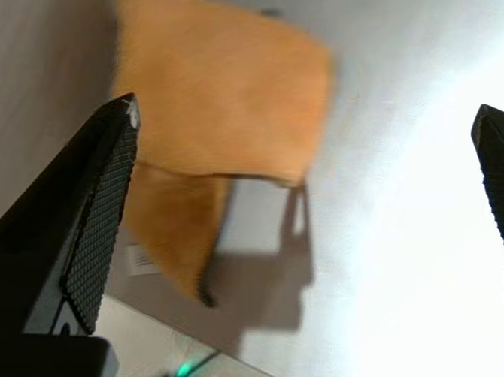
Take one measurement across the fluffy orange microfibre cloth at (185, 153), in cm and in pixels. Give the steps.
Real span ~ 17.3 cm
Edge pixels: (151, 257), (236, 6)
Span in pixels = sqrt((236 - 151)**2 + (257 - 6)**2) = 265 px
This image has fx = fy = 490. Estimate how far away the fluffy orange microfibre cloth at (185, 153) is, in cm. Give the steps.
Distance = focal length * real span / span in pixels = 490 * 17.3 / 265 = 32.0 cm
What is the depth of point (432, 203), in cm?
32.6
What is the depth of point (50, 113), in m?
0.306
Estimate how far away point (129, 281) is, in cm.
34.6
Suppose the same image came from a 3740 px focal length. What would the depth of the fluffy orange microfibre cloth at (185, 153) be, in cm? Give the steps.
Distance = focal length * real span / span in pixels = 3740 * 17.3 / 265 = 244.2 cm
